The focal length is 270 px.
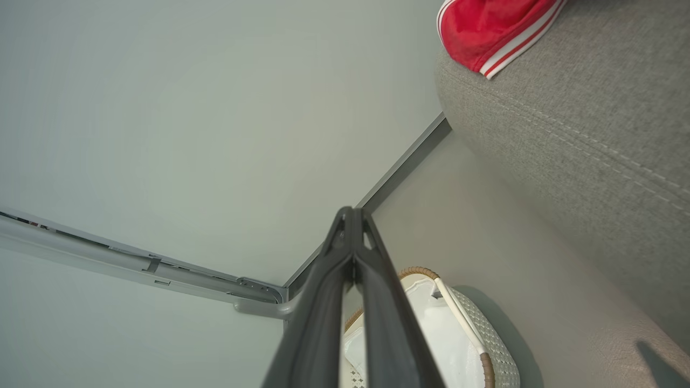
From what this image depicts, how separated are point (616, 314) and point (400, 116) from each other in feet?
1.73

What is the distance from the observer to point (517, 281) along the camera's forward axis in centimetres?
44.4

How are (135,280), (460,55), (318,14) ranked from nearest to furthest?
1. (460,55)
2. (318,14)
3. (135,280)

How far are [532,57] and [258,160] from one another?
57.9cm

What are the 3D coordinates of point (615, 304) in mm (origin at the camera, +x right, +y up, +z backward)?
(363, -148, -336)

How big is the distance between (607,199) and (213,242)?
0.84 meters

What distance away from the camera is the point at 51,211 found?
604mm

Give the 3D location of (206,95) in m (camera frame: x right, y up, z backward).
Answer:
(-0.289, 0.204, -0.543)

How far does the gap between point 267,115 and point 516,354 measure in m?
0.64

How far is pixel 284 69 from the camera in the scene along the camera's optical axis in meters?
0.55

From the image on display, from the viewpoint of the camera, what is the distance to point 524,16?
18.7cm

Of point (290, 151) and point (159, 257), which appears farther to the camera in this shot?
point (159, 257)

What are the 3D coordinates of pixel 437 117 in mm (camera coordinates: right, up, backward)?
(238, 196, -676)

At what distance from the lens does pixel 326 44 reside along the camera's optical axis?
1.752 ft

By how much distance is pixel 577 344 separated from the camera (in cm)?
35.0

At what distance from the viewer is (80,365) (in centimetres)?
47.1

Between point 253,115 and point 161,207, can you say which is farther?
point 161,207

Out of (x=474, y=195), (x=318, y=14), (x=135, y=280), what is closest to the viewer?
(x=318, y=14)

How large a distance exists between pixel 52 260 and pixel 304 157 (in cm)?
61.6

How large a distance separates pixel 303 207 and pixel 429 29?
1.761 ft

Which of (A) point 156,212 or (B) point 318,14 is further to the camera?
(A) point 156,212

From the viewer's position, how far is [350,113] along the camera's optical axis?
62.8 centimetres

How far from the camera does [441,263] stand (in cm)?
57.3
